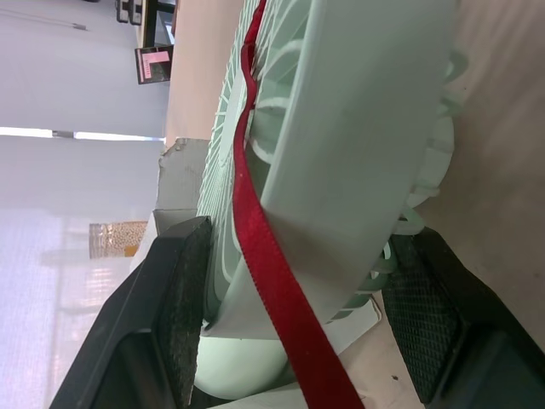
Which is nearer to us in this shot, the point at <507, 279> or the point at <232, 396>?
point at <507, 279>
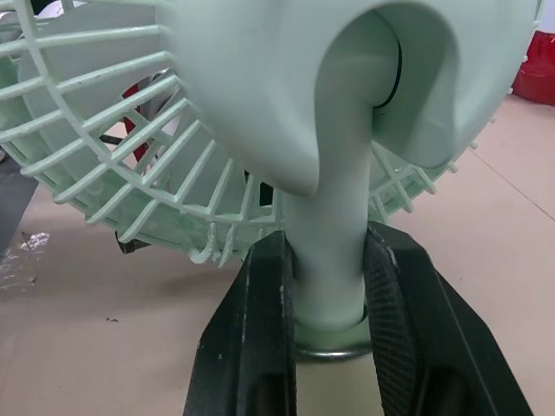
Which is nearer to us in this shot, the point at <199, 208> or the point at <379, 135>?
point at <379, 135>
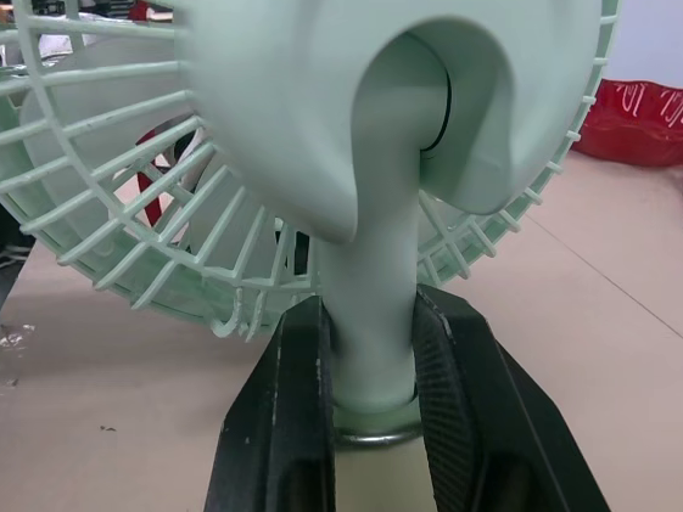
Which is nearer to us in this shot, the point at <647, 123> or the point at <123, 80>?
point at <123, 80>
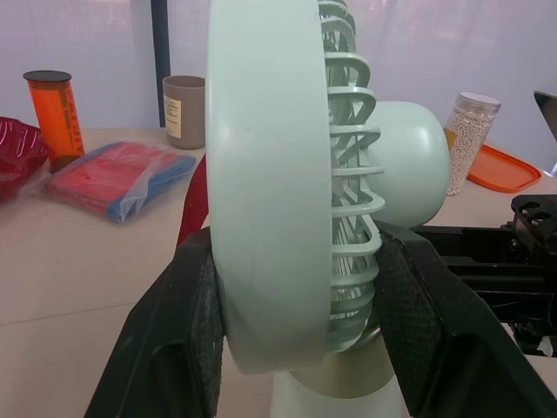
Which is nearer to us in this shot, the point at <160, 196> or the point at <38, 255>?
point at <38, 255>
